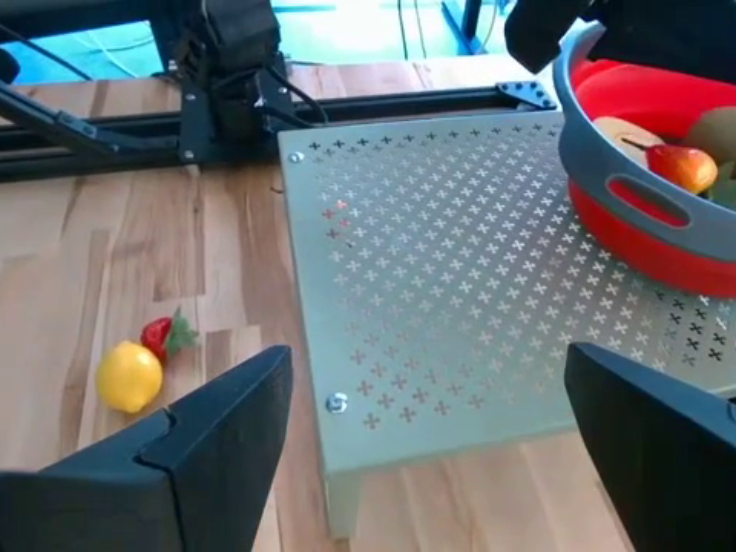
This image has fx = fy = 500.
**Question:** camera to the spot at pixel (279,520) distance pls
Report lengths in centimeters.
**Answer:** I'd say 32.9 cm.

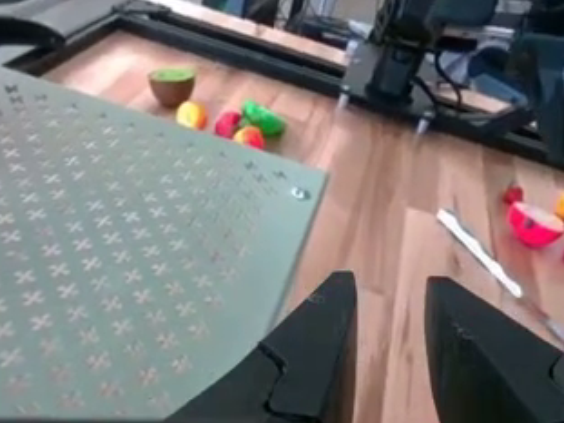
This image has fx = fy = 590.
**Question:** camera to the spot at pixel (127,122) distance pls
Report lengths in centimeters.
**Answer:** I'd say 30.8 cm.

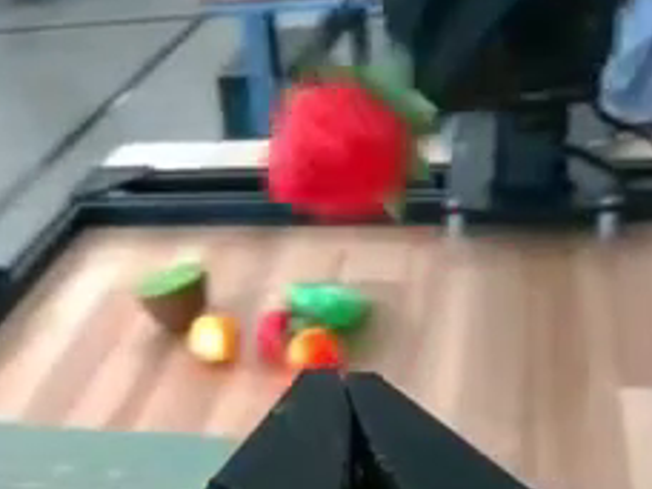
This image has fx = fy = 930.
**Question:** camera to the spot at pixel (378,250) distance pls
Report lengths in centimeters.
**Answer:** I'd say 69.5 cm.

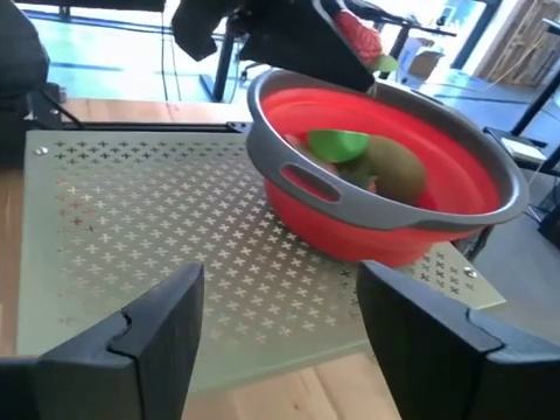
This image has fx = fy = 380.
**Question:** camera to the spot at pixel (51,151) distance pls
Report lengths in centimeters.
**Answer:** I'd say 26.9 cm.

